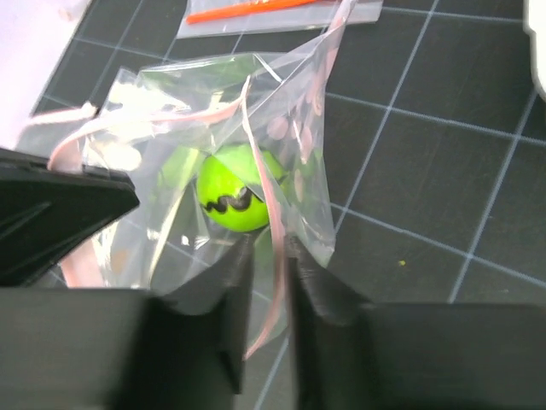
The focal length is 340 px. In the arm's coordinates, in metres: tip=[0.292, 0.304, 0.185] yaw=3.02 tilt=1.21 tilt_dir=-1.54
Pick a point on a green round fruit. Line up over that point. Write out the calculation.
Green round fruit: pixel (228, 200)
Where the gripper would land: (341, 277)
Gap right in the picture ≈ -0.075 m
Gap up in the picture ≈ 0.057 m
Picture right, in the arm's axes = (cos(yaw), sin(yaw)) = (cos(3.02), sin(3.02)) = (-0.993, 0.121)
Picture up, in the arm's axes = (-sin(yaw), cos(yaw)) = (-0.121, -0.993)
Move = gap right × picture right + gap up × picture up = -0.075 × (-0.993, 0.121) + 0.057 × (-0.121, -0.993) = (0.068, -0.066) m
New position = tip + move = (0.292, 0.304) + (0.068, -0.066) = (0.360, 0.238) m
Distance to move = √(0.068² + (-0.066)²) = 0.095 m
Lined up before the move (within 0.02 m)? 0.095 ≥ 0.02, so no
